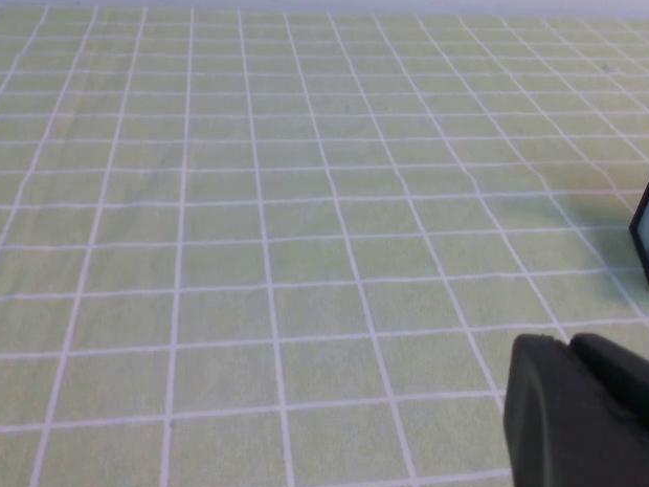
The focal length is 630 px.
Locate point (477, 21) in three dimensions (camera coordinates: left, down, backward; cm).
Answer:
(-16.7, -24.2, -69.6)

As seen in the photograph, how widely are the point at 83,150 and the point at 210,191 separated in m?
0.099

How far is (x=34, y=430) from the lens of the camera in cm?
25.6

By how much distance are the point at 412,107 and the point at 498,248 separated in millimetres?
186

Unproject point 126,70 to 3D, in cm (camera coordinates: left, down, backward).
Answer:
(16.7, -14.5, -53.5)

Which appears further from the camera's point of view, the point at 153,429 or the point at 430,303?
the point at 430,303

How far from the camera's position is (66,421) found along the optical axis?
0.260 meters

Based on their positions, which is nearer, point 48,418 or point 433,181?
point 48,418

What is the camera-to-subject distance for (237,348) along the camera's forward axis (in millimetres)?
297

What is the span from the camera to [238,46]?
1.955 ft

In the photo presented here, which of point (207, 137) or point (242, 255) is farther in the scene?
point (207, 137)

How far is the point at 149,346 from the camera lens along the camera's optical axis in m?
0.295

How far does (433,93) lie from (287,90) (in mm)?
125

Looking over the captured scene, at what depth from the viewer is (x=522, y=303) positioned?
334 millimetres

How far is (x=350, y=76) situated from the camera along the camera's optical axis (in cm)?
55.7

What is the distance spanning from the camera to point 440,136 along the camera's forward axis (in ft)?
1.573

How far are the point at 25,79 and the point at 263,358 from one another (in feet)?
1.161
